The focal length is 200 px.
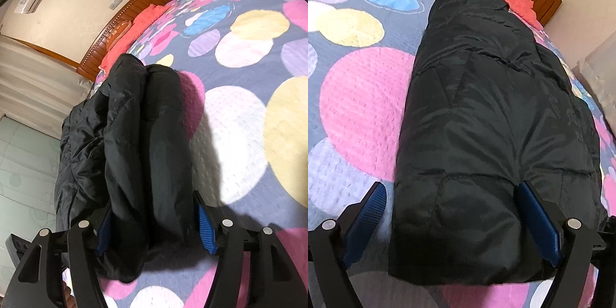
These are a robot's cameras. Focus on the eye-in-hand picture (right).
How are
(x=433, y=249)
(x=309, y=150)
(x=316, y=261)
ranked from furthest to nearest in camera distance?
(x=309, y=150) > (x=433, y=249) > (x=316, y=261)

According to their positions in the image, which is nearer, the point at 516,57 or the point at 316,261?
the point at 316,261

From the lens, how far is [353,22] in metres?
0.18

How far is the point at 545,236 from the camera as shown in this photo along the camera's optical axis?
0.08 m

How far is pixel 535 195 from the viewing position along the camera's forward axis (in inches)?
3.75

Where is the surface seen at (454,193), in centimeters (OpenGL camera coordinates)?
(-0.4, -1.8, -9.2)

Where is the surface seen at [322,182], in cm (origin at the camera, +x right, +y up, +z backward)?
(-9.1, -2.1, -10.6)

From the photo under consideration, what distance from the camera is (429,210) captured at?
0.09m

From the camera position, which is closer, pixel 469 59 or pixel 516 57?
pixel 469 59

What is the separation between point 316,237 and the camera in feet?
0.19

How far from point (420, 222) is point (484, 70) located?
0.342 ft

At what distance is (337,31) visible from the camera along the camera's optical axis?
16.3 centimetres

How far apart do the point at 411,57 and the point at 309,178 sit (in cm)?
18.7

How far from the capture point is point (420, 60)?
0.15m

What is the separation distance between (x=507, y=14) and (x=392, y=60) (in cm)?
14.8

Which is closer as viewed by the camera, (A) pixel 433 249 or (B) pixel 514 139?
(A) pixel 433 249

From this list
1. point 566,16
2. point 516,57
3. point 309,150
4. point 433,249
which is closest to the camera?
point 433,249

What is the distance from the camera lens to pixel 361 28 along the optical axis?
0.19 m

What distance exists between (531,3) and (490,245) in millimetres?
1706

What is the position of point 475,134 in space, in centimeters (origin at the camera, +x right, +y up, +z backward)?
(0.7, 1.0, -10.3)

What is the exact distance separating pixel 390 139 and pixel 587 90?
1.06 m

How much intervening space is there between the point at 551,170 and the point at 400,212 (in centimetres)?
9.8

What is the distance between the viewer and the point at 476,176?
97 mm
